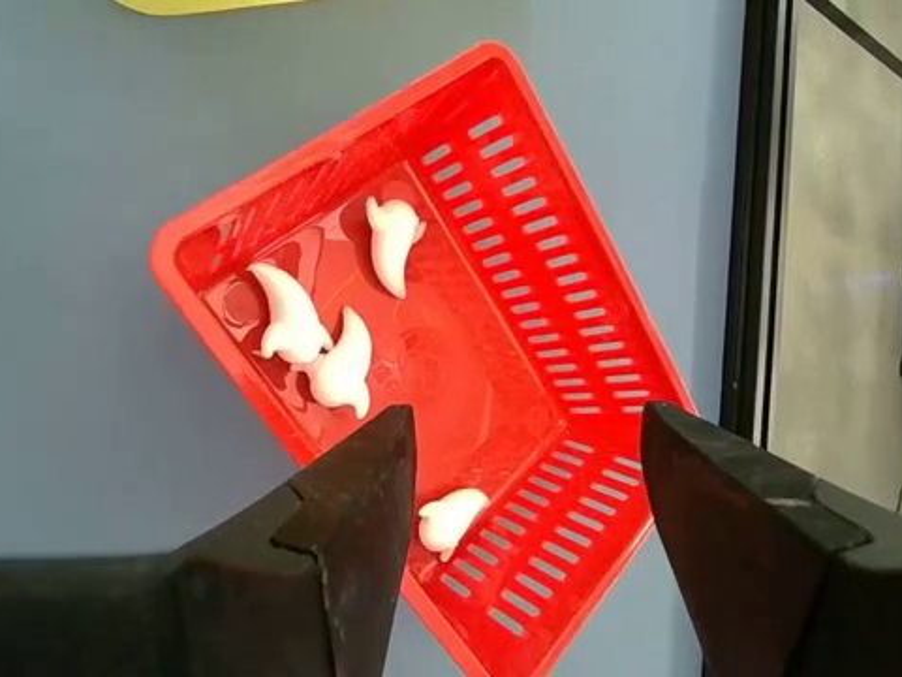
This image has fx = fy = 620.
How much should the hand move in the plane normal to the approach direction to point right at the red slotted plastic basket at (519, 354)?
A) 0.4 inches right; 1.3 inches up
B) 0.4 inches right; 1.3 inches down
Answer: B
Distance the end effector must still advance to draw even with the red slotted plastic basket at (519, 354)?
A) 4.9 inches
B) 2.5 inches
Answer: A
